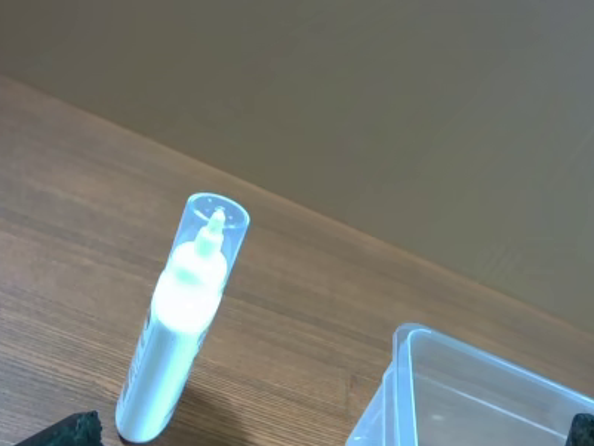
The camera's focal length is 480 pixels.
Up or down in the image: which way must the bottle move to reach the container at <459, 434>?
down
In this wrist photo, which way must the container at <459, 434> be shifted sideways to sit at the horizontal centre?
left
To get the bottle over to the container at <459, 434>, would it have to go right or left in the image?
right
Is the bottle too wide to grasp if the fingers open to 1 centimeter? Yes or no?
yes
